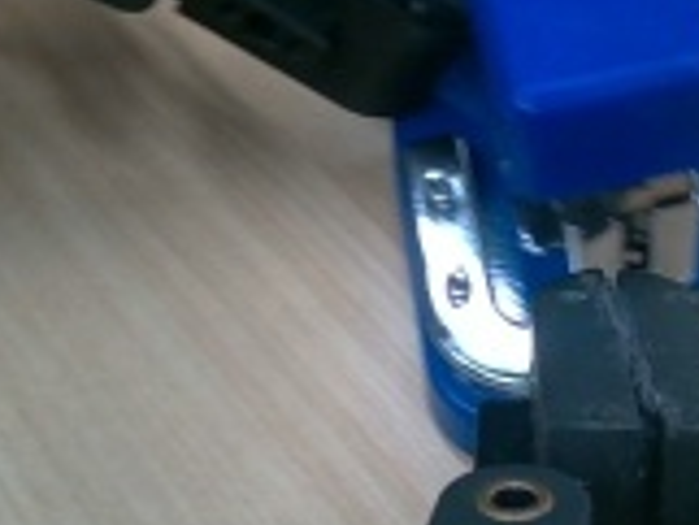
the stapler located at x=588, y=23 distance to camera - 9 centimeters.
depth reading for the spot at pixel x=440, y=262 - 13 centimeters.
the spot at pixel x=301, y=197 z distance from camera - 17 centimeters.
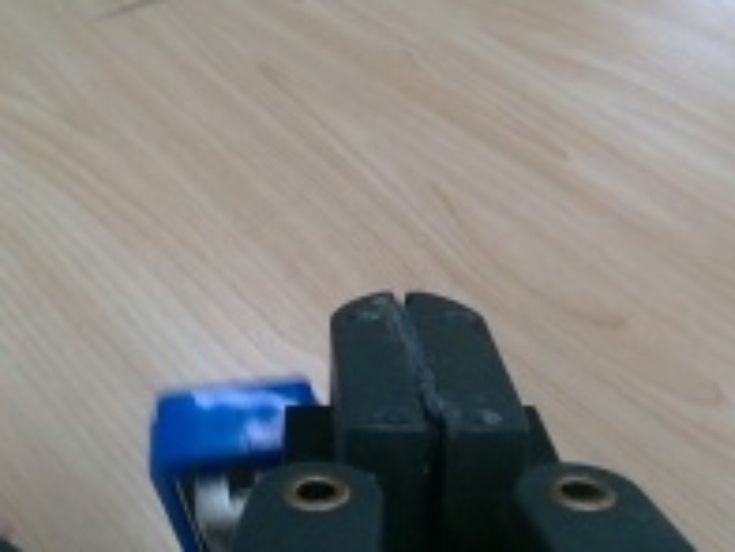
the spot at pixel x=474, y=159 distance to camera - 36 centimeters.
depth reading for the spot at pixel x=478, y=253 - 32 centimeters.
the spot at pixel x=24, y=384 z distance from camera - 28 centimeters.
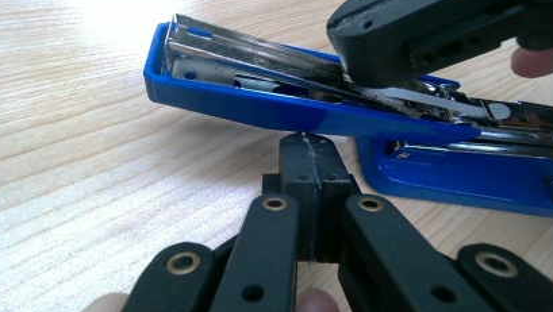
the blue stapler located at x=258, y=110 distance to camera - 9 centimeters.
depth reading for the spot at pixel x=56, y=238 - 9 centimeters.
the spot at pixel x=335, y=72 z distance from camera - 9 centimeters.
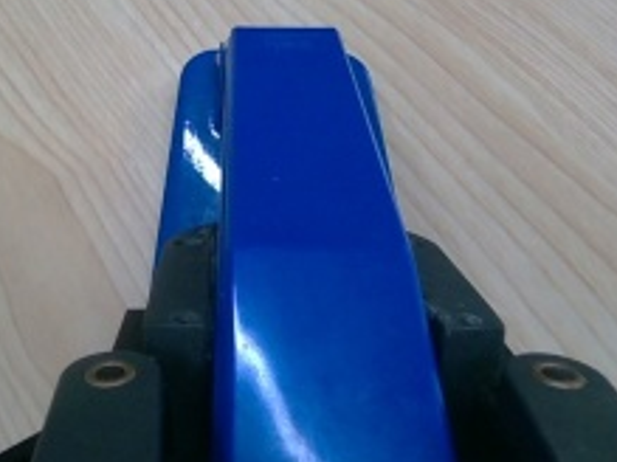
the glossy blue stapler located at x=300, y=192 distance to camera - 9 centimeters.
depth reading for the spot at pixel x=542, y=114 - 17 centimeters.
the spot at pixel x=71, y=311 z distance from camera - 13 centimeters.
